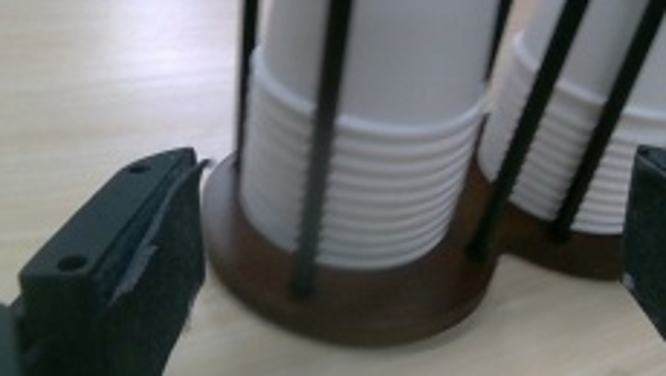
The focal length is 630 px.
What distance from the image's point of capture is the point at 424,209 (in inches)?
7.69

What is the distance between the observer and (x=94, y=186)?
233mm

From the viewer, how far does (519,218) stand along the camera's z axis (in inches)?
9.21

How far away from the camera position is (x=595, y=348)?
20.4 cm

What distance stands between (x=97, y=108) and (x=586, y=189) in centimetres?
20.4

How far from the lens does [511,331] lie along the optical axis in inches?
8.07

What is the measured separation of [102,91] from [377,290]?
0.557 feet

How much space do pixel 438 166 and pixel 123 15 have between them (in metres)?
0.250

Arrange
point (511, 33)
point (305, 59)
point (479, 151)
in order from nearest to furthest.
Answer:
point (305, 59) < point (479, 151) < point (511, 33)

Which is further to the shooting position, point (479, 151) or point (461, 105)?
point (479, 151)

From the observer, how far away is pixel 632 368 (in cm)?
19.9

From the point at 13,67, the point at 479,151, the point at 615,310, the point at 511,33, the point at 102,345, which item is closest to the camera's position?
the point at 102,345

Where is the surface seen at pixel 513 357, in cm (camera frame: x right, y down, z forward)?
(5.6, 5.2, 19.6)

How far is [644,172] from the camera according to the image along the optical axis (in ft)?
0.309

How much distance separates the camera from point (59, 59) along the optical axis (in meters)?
0.306

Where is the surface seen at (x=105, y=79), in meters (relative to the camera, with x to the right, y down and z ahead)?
(-0.108, -0.052, 0.297)

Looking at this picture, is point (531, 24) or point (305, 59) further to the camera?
point (531, 24)

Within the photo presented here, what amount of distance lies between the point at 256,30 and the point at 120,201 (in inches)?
5.06

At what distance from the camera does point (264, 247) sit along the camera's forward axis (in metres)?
0.202

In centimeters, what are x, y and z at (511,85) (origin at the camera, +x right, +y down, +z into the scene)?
(6.7, -3.9, 23.3)

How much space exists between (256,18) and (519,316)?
0.131 m

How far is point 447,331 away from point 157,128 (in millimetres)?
149
